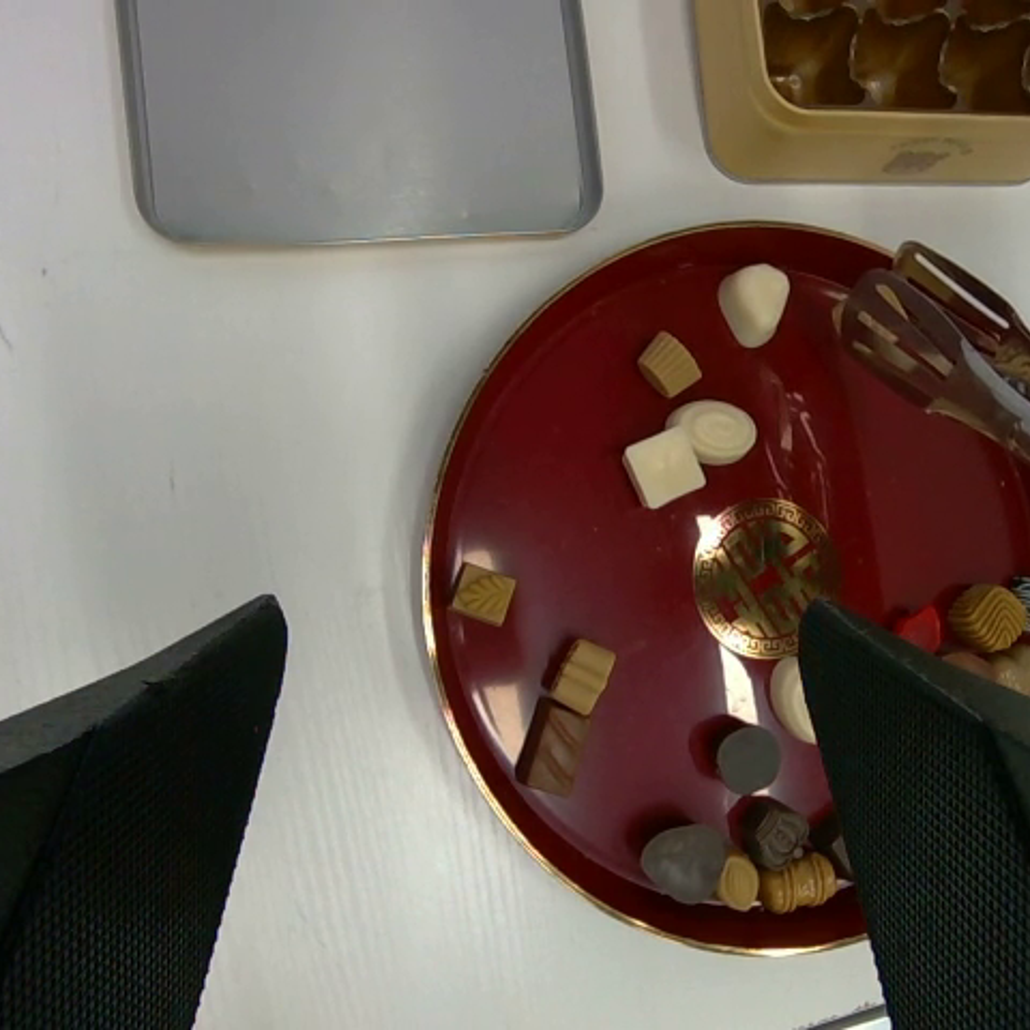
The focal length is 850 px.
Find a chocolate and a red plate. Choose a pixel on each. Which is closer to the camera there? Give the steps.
Chocolate: at (775, 831), depth ≈ 34.3 cm
Red plate: at (928, 513), depth ≈ 38.6 cm
Comparison: 34.3 < 38.6
Answer: chocolate
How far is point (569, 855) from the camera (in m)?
0.329
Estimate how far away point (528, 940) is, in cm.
33.8
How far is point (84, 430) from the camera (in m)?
0.316
